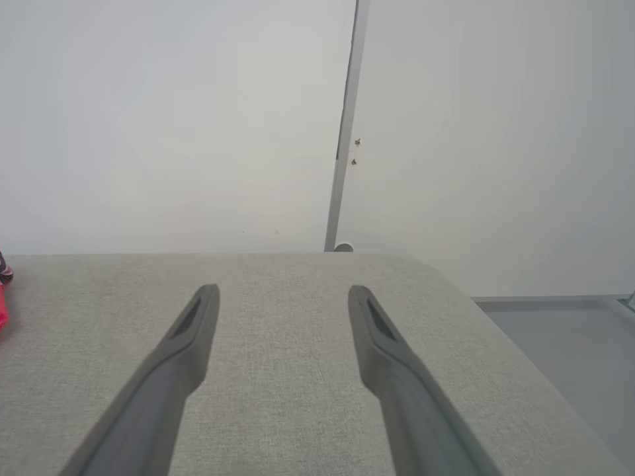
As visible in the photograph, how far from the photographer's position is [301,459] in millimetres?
211

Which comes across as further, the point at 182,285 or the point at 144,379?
the point at 182,285

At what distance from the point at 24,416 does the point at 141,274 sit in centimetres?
18.0

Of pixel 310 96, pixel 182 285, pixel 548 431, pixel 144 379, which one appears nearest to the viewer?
pixel 144 379

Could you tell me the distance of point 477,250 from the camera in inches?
32.54

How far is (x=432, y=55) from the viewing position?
59.0cm

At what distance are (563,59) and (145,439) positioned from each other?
2.774ft

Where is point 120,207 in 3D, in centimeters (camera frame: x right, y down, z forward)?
(-34.0, -5.2, 53.1)

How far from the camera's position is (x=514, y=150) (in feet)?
2.352

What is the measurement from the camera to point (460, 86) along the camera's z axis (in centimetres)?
62.9

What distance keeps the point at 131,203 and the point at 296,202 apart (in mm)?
287

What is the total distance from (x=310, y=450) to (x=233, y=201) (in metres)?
0.437

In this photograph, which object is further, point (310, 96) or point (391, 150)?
point (391, 150)

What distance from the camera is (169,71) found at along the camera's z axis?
455 mm

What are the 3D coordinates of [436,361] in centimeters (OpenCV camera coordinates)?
(10.5, 11.1, 30.7)

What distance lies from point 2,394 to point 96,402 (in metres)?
0.071

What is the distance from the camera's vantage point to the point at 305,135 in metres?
0.548

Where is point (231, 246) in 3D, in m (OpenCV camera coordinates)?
(-0.164, 0.016, 0.613)

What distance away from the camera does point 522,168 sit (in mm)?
743

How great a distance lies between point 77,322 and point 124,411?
0.927ft

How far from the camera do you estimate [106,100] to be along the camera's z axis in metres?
0.451

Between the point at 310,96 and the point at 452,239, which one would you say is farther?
the point at 452,239

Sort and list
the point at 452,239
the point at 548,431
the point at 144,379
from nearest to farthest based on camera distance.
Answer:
the point at 144,379 < the point at 548,431 < the point at 452,239
